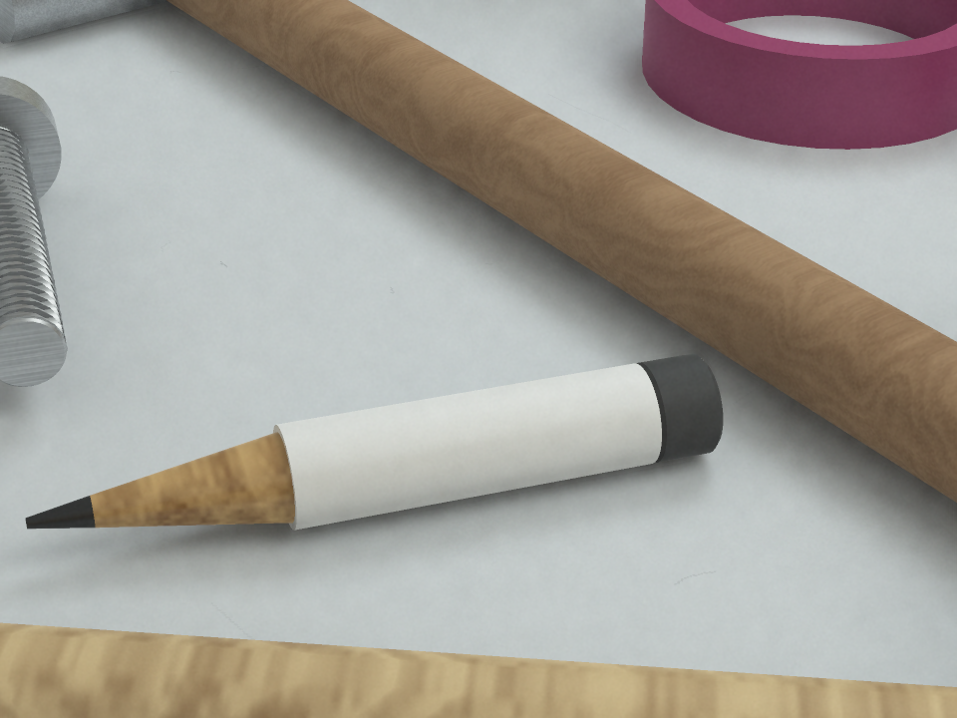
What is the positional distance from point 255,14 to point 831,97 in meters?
0.148

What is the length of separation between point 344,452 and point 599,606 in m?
0.051

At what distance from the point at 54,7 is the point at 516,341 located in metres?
0.193

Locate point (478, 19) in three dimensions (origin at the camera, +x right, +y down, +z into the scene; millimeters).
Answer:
(0, -96, 526)

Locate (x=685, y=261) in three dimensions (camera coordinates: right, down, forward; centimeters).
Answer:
(4.1, -1.9, 37.2)

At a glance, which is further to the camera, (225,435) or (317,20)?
(317,20)

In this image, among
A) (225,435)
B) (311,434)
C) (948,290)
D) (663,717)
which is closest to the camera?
(663,717)

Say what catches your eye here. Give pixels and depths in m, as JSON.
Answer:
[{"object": "marker", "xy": [427, 452], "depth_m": 0.327}]

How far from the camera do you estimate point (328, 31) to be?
461 millimetres

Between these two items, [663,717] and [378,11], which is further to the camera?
[378,11]

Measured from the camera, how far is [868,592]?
1.047 feet

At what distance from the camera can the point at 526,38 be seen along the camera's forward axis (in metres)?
0.515

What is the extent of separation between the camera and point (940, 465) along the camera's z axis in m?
0.328

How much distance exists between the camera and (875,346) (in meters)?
0.340

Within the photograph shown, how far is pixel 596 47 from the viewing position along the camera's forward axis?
511 millimetres

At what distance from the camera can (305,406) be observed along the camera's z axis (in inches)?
14.37

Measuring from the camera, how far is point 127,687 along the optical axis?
0.864ft

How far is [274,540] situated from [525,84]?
7.78 inches
